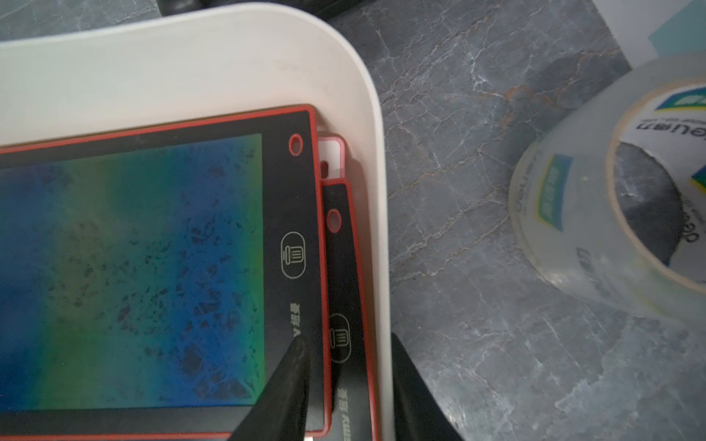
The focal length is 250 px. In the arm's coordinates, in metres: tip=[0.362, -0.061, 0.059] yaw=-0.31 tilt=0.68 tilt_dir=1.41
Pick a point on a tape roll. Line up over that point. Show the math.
Tape roll: at (579, 244)
Where the gripper would land: (352, 347)
Offset right in the picture ~ 0.094 m
Offset up in the picture ~ 0.041 m
Picture right, in the arm's axes = (cos(yaw), sin(yaw)) = (cos(-0.31), sin(-0.31)) = (0.952, -0.305)
Picture up, in the arm's axes = (-sin(yaw), cos(yaw)) = (0.305, 0.952)
Move = offset right * picture right + offset up * picture up = 0.094 * (0.952, -0.305) + 0.041 * (0.305, 0.952) = (0.102, 0.010) m
New position = tip + move = (0.362, -0.061) + (0.102, 0.010) = (0.464, -0.051) m
Length of the move = sqrt(0.102**2 + 0.010**2) = 0.102 m
Lined up before the move (within 0.02 m)? 0.102 >= 0.02, so no
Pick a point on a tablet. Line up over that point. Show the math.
Tablet: at (163, 268)
Where the gripper would land: (352, 347)
Offset right in the picture ~ -0.094 m
Offset up in the picture ~ 0.030 m
Picture right, in the arm's axes = (cos(yaw), sin(yaw)) = (cos(-0.31), sin(-0.31)) = (0.952, -0.305)
Picture up, in the arm's axes = (-sin(yaw), cos(yaw)) = (0.305, 0.952)
Move = offset right * picture right + offset up * picture up = -0.094 * (0.952, -0.305) + 0.030 * (0.305, 0.952) = (-0.080, 0.057) m
New position = tip + move = (0.362, -0.061) + (-0.080, 0.057) = (0.282, -0.004) m
Length of the move = sqrt((-0.080)**2 + 0.057**2) = 0.098 m
Lined up before the move (within 0.02 m)? 0.098 >= 0.02, so no
